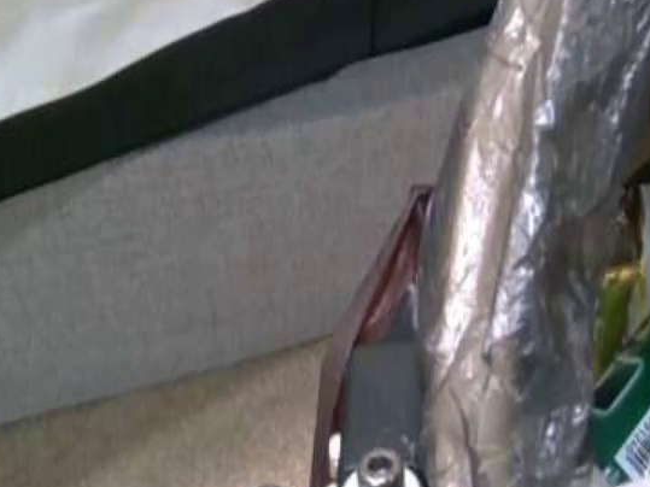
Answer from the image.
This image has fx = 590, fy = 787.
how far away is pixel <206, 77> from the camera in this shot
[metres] about 0.328 metres
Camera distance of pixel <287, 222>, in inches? about 17.0 inches
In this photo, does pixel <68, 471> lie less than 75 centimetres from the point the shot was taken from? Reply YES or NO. YES
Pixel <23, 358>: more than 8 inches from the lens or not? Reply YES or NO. YES
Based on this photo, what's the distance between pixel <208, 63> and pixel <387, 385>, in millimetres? about 234 millimetres
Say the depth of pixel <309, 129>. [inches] about 15.3 inches
